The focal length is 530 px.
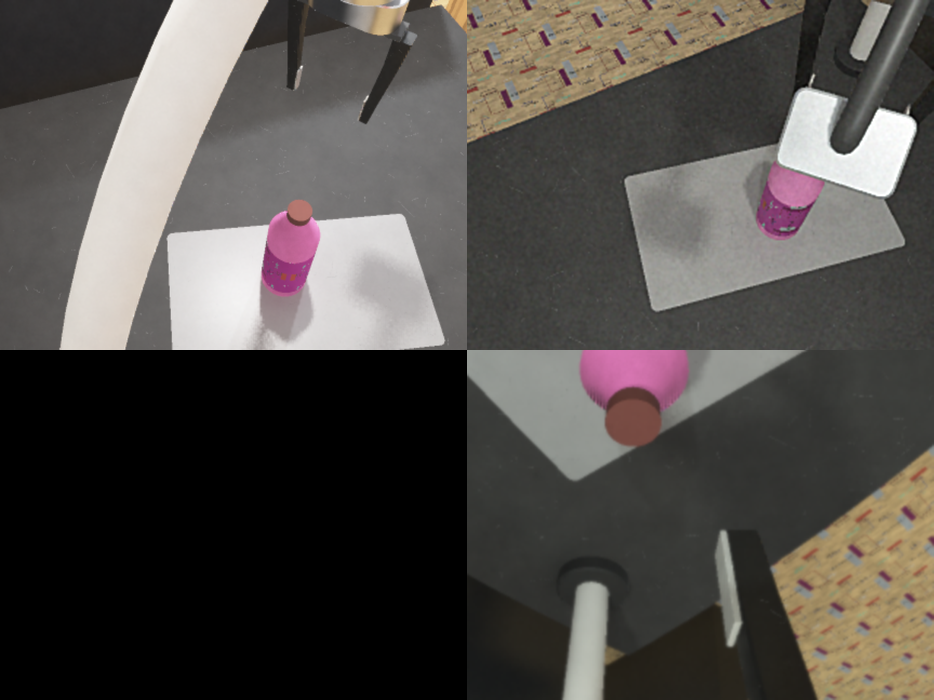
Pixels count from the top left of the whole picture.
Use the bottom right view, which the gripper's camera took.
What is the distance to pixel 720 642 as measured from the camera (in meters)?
1.95

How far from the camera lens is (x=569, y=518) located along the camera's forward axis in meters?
0.58

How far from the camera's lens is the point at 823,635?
7.646ft

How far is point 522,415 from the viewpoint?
478mm

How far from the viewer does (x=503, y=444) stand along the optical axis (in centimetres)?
50.1

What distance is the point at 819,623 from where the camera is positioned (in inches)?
88.67
